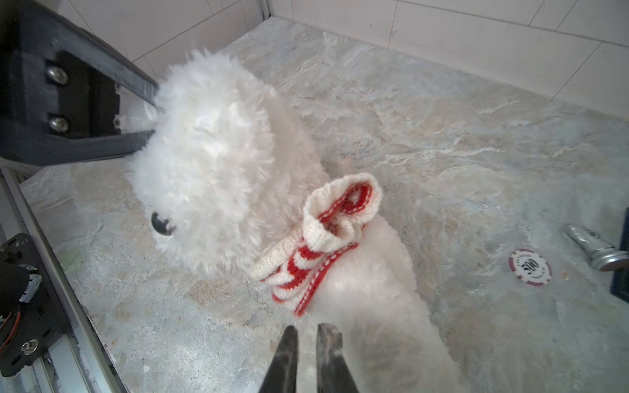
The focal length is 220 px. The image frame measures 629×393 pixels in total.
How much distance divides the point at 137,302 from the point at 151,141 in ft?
0.897

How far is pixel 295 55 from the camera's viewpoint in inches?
21.03

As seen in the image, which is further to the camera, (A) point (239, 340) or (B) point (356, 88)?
(B) point (356, 88)

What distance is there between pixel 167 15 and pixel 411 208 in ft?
2.219

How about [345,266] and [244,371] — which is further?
[244,371]

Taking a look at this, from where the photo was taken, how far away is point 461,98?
1.328 feet

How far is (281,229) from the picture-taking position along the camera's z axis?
11.2 centimetres

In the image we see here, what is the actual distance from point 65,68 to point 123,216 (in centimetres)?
31.9

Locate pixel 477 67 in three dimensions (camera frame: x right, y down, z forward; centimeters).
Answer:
(35.1, -27.2, 44.5)

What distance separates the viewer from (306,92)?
46.2 centimetres

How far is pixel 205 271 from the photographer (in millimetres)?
118

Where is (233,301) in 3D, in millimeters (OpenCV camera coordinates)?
(-87, 106, 278)

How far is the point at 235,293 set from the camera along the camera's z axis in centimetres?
28.2

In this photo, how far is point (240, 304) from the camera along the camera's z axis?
0.905 ft

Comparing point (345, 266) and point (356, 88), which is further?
point (356, 88)

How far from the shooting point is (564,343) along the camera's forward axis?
22.5 centimetres

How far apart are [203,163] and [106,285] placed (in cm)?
33.4

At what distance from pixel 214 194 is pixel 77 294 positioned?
36.1cm

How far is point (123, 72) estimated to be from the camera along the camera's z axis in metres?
0.109

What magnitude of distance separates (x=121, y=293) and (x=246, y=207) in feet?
1.032

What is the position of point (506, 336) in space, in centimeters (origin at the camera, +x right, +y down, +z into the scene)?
(21.5, 12.2, 23.2)

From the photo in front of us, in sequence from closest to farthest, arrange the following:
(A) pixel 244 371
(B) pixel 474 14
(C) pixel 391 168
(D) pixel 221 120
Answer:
(D) pixel 221 120, (A) pixel 244 371, (C) pixel 391 168, (B) pixel 474 14

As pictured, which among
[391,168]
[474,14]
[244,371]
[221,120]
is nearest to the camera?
[221,120]
